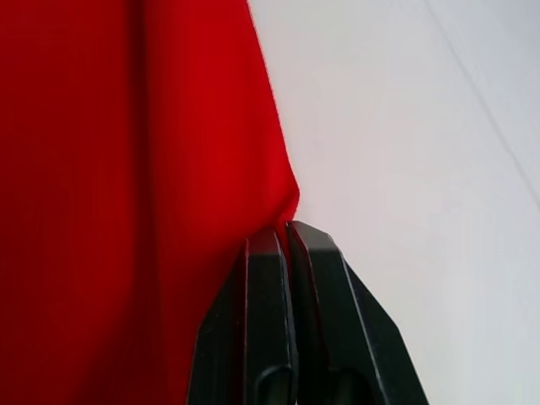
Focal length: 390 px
**Question:** Distance of the point at (254, 273) from camera < 0.04m?
**Answer:** nope

**Question:** Say how far the point at (327, 290) is from the point at (135, 279).
**Answer:** Just about 0.048m.

**Question:** From this vantage point, how far off is the point at (327, 290)?
**Answer:** Close to 0.066m.

**Question:** Guess how far the point at (135, 279) is from the lens.
**Answer:** 0.090m.

**Question:** How much is the distance from the point at (195, 218) to the point at (177, 163)?
**Answer:** It comes to 0.016m.

**Question:** How far into the scene is the point at (195, 218), counting from the camera?
**Answer:** The point at (195, 218) sits about 0.096m away.

**Question:** Less than 0.05m from the camera: is that where the point at (128, 67) is?
**Answer:** nope

